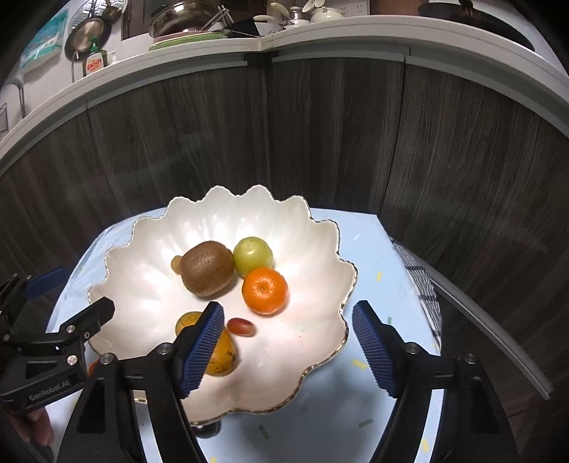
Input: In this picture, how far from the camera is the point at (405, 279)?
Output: 0.248 m
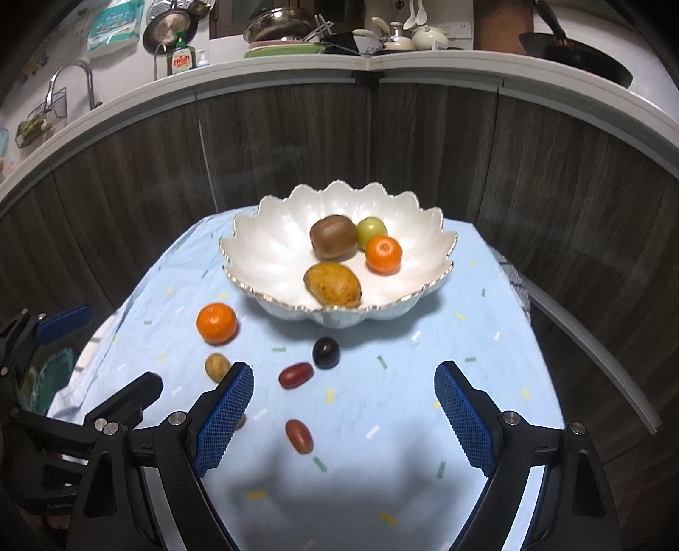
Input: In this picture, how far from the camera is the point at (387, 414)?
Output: 0.204 m
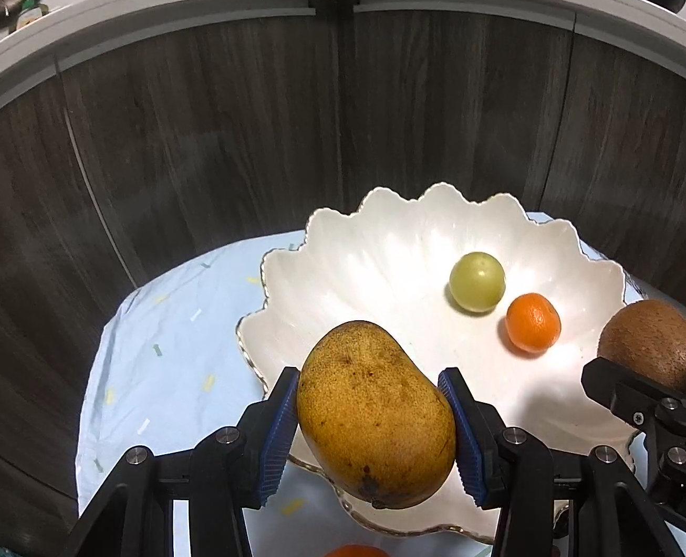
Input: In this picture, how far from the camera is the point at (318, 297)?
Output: 0.247 m
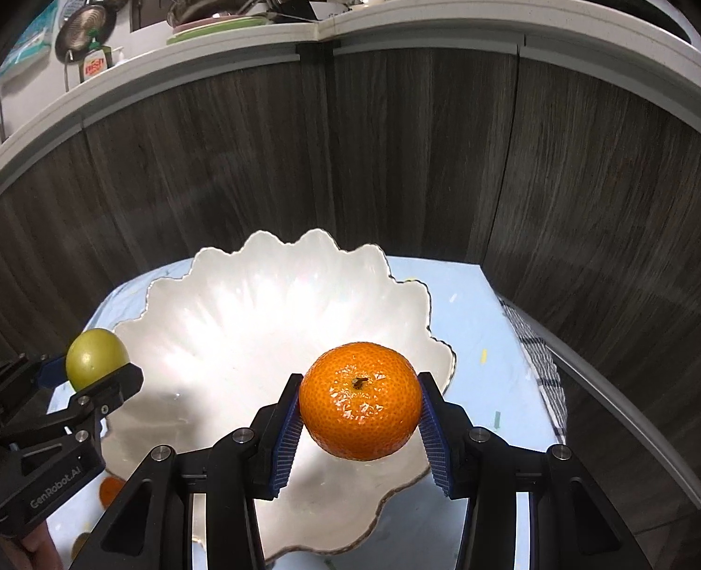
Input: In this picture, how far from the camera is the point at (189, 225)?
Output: 0.473 m
